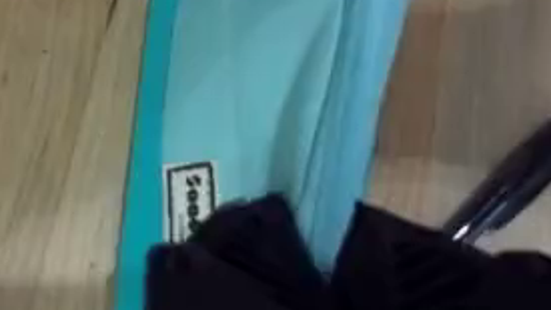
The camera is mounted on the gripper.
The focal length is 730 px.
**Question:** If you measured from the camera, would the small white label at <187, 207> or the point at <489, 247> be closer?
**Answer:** the small white label at <187, 207>

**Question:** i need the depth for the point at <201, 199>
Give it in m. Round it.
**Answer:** around 0.22 m

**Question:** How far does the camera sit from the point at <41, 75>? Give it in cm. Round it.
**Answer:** around 28 cm

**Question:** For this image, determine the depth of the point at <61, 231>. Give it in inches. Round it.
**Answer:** around 10 in

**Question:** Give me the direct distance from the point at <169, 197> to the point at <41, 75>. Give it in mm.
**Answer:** around 86 mm

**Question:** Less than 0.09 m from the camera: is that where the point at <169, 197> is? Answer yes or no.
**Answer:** no

